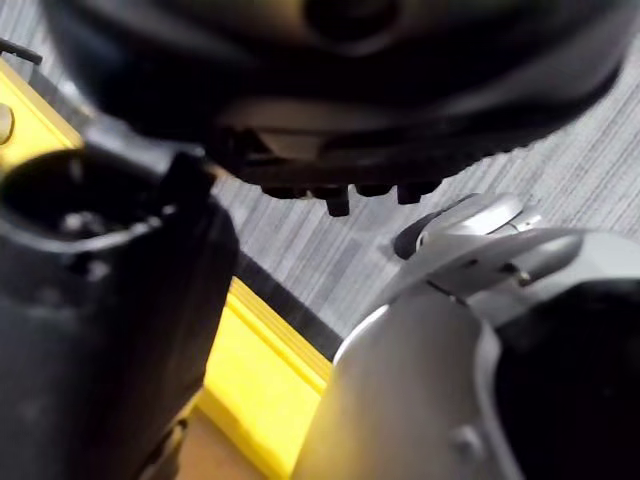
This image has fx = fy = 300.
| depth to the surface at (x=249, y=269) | 72.5 centimetres |
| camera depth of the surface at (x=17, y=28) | 95.6 centimetres |
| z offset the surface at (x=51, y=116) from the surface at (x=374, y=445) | 52.3 centimetres |
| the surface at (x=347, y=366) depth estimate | 12.9 centimetres |
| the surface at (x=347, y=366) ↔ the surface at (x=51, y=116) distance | 82.5 centimetres |
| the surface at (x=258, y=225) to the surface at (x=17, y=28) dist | 113.0 centimetres |
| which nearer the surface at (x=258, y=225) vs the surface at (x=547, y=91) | The surface at (x=547, y=91) |
